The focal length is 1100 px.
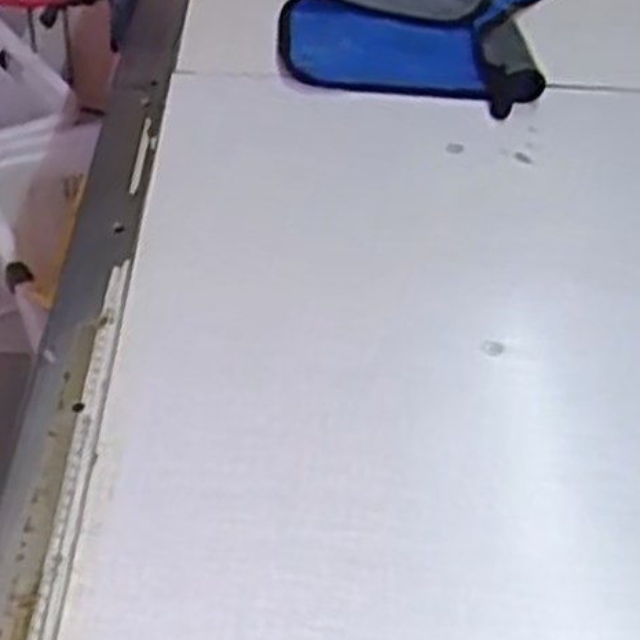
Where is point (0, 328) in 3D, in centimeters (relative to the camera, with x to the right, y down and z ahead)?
(-55.3, 1.4, 187.1)

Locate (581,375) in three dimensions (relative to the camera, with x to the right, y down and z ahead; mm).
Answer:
(169, 36, 719)

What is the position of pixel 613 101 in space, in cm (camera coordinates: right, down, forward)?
(26.9, -20.1, 103.3)

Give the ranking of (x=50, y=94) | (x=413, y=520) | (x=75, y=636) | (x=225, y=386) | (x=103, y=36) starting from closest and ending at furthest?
(x=75, y=636) → (x=413, y=520) → (x=225, y=386) → (x=50, y=94) → (x=103, y=36)

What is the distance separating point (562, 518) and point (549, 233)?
30.7 cm

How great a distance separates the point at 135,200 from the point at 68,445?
26.2 centimetres

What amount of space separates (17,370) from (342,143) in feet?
3.589

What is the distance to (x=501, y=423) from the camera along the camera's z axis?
677mm

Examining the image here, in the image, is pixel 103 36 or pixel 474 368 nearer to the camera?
pixel 474 368

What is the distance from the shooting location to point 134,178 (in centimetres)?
84.4

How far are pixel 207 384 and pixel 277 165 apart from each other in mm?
323

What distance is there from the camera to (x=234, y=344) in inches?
28.24

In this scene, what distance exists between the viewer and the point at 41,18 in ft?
6.559

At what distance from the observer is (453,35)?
1083 mm

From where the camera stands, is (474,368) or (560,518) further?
(474,368)

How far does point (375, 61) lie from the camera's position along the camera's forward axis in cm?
107.1

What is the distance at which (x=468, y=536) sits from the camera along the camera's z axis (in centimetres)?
60.1

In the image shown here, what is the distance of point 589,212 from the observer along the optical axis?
2.930ft

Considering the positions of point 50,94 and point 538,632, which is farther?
point 50,94

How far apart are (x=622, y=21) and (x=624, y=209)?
402mm

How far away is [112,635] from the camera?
0.528 m

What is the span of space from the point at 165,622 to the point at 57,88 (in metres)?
1.419

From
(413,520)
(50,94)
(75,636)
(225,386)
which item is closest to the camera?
(75,636)
